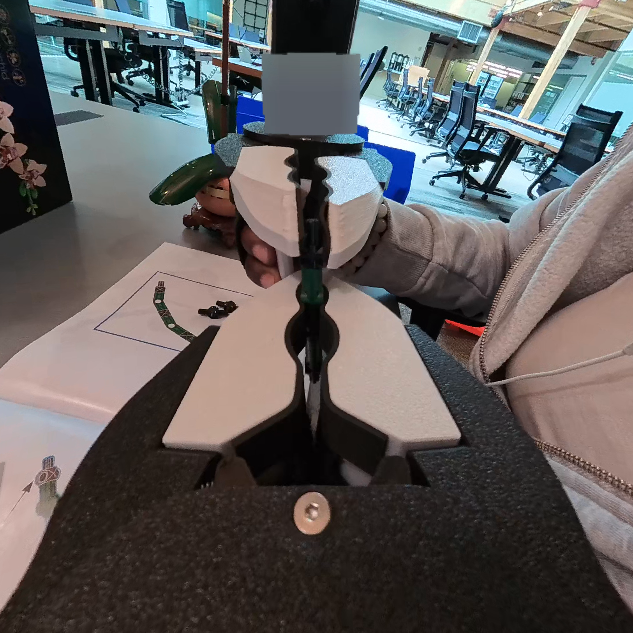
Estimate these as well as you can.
Query: How far does the spot at pixel column 153, row 56 lie from the point of view of this shot (meters)? Answer in a sentence.
Result: Looking through the camera, the spot at pixel column 153, row 56 is about 3.190 m away.
Query: Report the depth value at the instruction sheet seen at column 108, row 346. (Unit: meters) Answer in a sentence.
Result: Seen from the camera, the instruction sheet seen at column 108, row 346 lies at a depth of 0.213 m.
Query: quick q: the stem seen at column 310, row 286 under 0.06 m from the cam? Return a boolean.
Result: false
Query: Is the spot at pixel column 237, row 356 further back in the scene than the spot at pixel column 200, row 319? Return a boolean.
Result: false
Query: Which one is more in the foreground, the spot at pixel column 609, row 442 or the spot at pixel column 533, row 282? Answer in a sentence.
Result: Between the spot at pixel column 609, row 442 and the spot at pixel column 533, row 282, the one more in the foreground is the spot at pixel column 609, row 442.
Query: How far is the stem seen at column 310, row 286 to the instruction sheet seen at column 108, row 346 (meters)? Answer in a sentence.
Result: The stem seen at column 310, row 286 and the instruction sheet seen at column 108, row 346 are 0.176 m apart.
Query: Does the spot at pixel column 484, row 364 appear deeper in the image than the spot at pixel column 346, row 171? Return a boolean.
Result: true
Query: Estimate the distance that separates the spot at pixel column 153, row 56 and the spot at pixel column 609, row 442. (Unit: meters) Reply in plain English.
Result: Straight-line distance, the spot at pixel column 153, row 56 to the spot at pixel column 609, row 442: 4.618 m.
